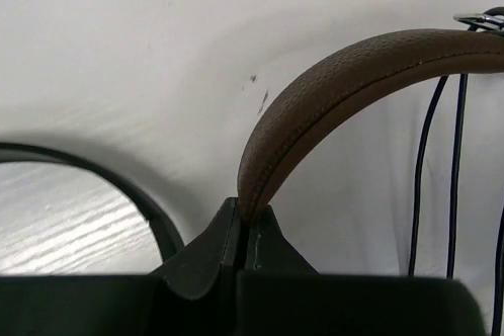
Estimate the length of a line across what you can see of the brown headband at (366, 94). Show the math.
Actual size ~ 7.6 cm
Opposite edges: (240, 165), (477, 33)
Apparent size = sqrt((477 - 240)**2 + (165 - 33)**2) = 271 px
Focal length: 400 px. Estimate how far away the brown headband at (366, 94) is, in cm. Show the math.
Depth = focal length * actual size / apparent size = 400 * 7.6 / 271 = 11.2 cm
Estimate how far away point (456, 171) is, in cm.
18.5
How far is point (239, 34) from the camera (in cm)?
17.6
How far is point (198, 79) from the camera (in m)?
0.17
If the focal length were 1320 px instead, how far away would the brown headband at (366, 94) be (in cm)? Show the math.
Depth = focal length * actual size / apparent size = 1320 * 7.6 / 271 = 37.0 cm
